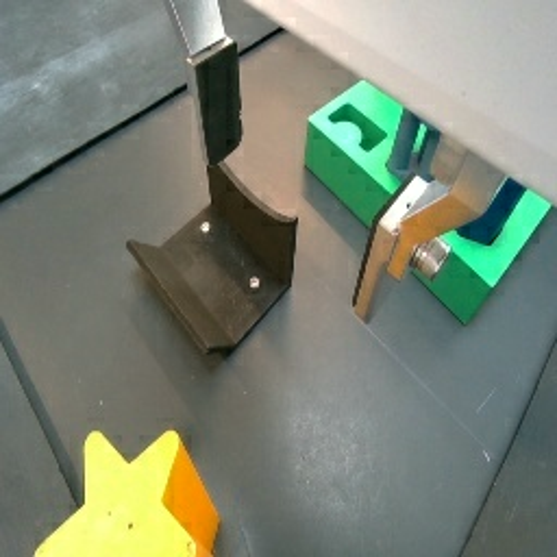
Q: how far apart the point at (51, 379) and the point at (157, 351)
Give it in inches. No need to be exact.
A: 4 inches
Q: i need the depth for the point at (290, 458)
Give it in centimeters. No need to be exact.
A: About 27 centimeters from the camera.
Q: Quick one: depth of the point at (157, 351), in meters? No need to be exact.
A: Somewhere near 0.31 meters.
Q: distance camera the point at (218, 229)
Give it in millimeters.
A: Looks like 365 millimeters.
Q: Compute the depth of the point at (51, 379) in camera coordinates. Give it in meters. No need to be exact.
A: The point at (51, 379) sits about 0.29 meters away.
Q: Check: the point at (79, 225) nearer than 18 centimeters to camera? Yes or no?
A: no
